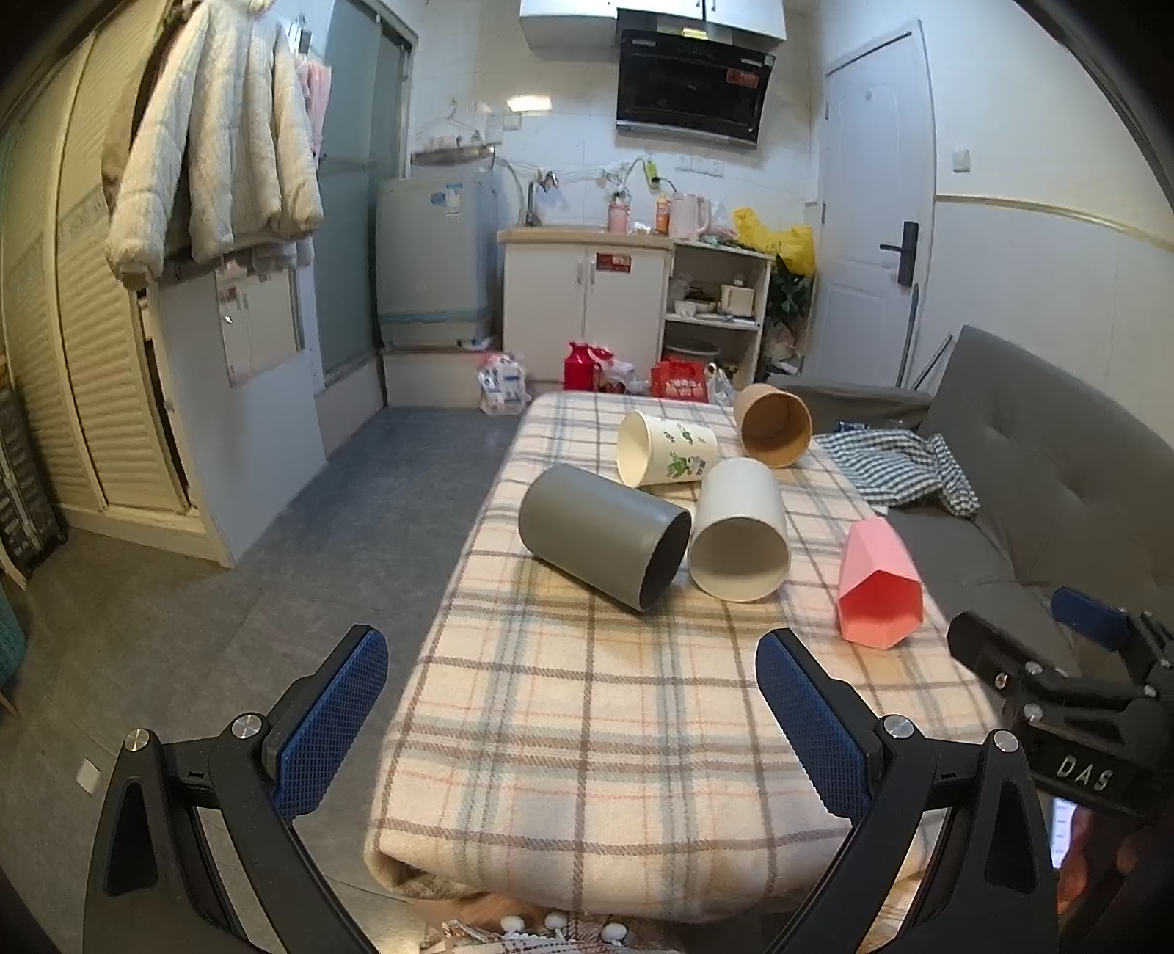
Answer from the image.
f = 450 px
(1) If a flash went off at the camera, which object would its light reach first, the grey cup at (617, 538) or the white cup at (654, 448)?
[1] the grey cup [2] the white cup
Solution: 1
(2) If someone wrongly assumed the brown paper cup at (772, 419) and the grey cup at (617, 538) were equally far from the camera, would they underestimate or overestimate how big the brown paper cup at (772, 419) is compared with the grey cup at (617, 538)?
[1] underestimate [2] overestimate
Solution: 1
(3) If the brown paper cup at (772, 419) were pushed sideways toward the image's nearest edge, would it go left or right?
[1] right [2] left
Solution: 1
(4) If a marble started at the brown paper cup at (772, 419) and rolled straight toward the right edge of the photo, would it cross the photo's centre line?
[1] yes [2] no
Solution: 2
